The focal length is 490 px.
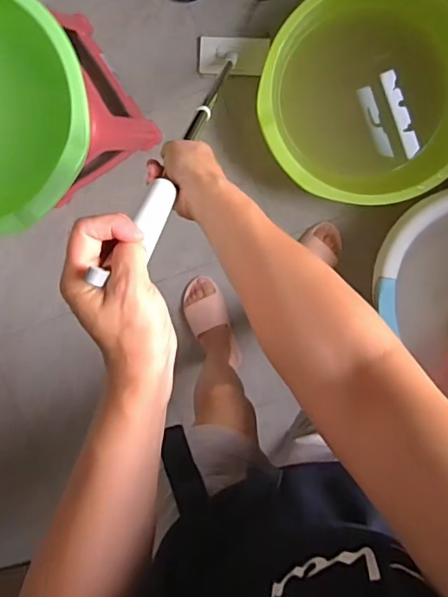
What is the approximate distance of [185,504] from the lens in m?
0.493

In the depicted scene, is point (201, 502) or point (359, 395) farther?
point (201, 502)

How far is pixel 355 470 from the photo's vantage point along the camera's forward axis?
0.999 ft

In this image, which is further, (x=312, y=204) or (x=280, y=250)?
(x=312, y=204)

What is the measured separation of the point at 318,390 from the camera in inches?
12.84

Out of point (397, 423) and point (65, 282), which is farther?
point (65, 282)

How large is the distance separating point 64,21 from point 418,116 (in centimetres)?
149.3

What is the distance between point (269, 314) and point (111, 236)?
0.123 m

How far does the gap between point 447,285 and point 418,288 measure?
6.7cm

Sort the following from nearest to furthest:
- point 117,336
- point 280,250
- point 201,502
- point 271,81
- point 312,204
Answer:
point 117,336 < point 280,250 < point 201,502 < point 271,81 < point 312,204

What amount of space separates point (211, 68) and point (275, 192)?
0.341 m

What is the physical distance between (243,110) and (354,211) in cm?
38.7

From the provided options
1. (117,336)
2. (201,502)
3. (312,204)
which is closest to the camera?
(117,336)

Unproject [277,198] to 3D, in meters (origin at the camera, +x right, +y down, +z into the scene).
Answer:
(0.132, -0.255, 1.204)

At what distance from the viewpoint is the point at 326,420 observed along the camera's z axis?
322 millimetres

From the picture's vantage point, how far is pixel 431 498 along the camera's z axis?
249mm

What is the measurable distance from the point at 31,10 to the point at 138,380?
563 mm

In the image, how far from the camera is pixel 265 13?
106.0 cm

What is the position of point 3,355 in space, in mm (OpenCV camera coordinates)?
(-613, 145, 1385)

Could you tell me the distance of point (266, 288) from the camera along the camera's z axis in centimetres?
35.6

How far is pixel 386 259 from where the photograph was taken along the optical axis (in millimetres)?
1012

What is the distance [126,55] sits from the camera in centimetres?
108.1

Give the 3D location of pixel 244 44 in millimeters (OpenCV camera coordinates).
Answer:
(46, -569, 1010)
